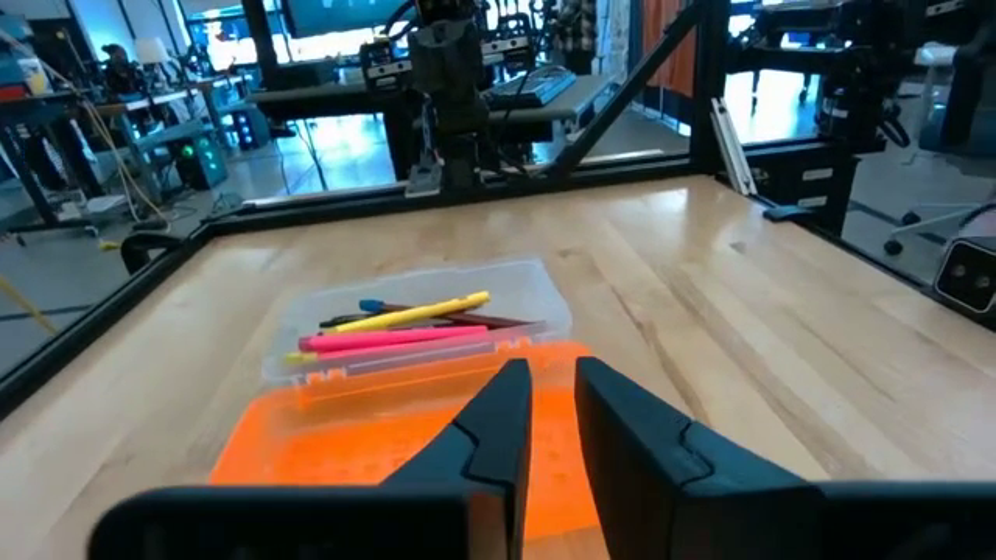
Distance from the fingertips to the yellow highlighter @ <382, 321>: 30.9 centimetres.
To land the fingertips on the orange tray @ <330, 433>, translate the gripper 12.0 centimetres to the left, 14.2 centimetres down and 17.1 centimetres forward.
The left-right offset of the pink highlighter @ <322, 343> with respect to the end effector is 14.5 centimetres to the left.
Only counting the approach direction, the pink highlighter @ <322, 343> is forward of the fingertip plane by 24.2 centimetres.
